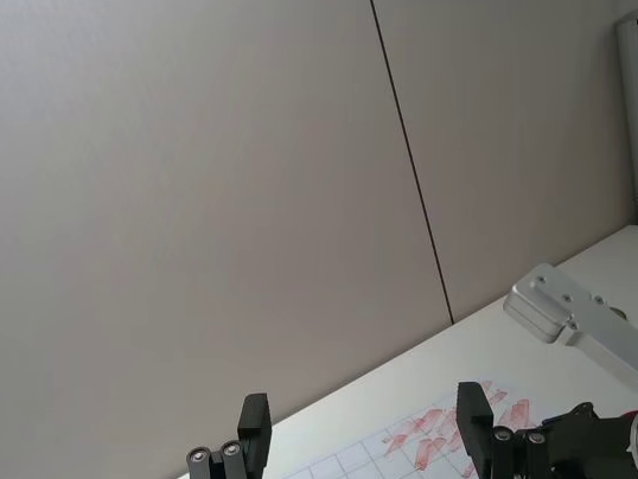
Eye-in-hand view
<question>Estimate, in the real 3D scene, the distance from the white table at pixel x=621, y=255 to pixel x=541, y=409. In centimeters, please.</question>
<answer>34.9 cm.</answer>
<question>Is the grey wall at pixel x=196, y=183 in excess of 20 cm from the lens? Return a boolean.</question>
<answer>True</answer>
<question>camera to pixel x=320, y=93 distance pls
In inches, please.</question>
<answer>23.0 in.</answer>
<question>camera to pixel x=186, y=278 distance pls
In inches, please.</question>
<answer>21.7 in.</answer>
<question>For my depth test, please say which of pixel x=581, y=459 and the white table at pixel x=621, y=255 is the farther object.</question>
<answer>The white table at pixel x=621, y=255.</answer>
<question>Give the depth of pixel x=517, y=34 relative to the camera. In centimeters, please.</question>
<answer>68.8 cm.</answer>
